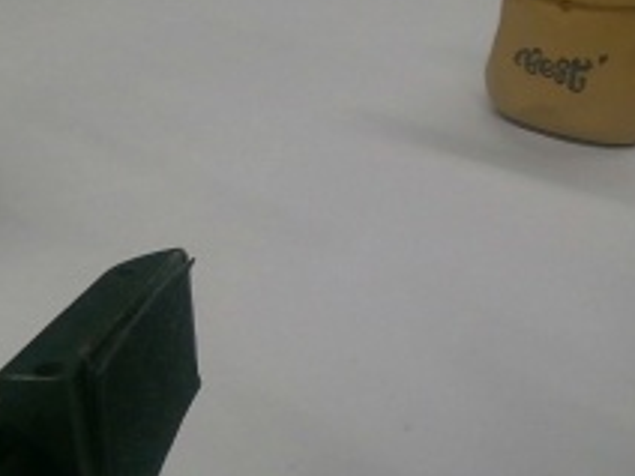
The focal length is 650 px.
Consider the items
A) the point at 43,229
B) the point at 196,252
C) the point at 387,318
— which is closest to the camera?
the point at 387,318

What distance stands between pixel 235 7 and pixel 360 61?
0.454 feet

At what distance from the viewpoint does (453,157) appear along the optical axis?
27.6cm

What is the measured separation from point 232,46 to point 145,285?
1.123ft

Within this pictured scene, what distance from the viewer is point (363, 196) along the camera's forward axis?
263 millimetres

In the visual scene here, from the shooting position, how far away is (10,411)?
0.068 m

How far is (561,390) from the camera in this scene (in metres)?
0.176

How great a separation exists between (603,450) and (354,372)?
2.83 inches

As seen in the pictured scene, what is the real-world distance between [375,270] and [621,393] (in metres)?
0.090

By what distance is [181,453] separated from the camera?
0.181m

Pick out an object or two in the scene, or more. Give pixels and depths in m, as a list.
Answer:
- pouch (603, 31): 0.234 m

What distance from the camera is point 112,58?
0.415m

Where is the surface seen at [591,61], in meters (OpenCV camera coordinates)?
(0.104, -0.067, 0.241)

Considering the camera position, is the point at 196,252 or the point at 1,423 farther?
the point at 196,252

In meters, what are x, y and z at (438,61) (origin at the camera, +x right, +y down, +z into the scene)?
(0.066, -0.095, 0.351)

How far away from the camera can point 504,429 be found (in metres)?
0.170

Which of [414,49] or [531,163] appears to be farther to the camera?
[414,49]

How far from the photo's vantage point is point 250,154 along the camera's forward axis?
11.86 inches
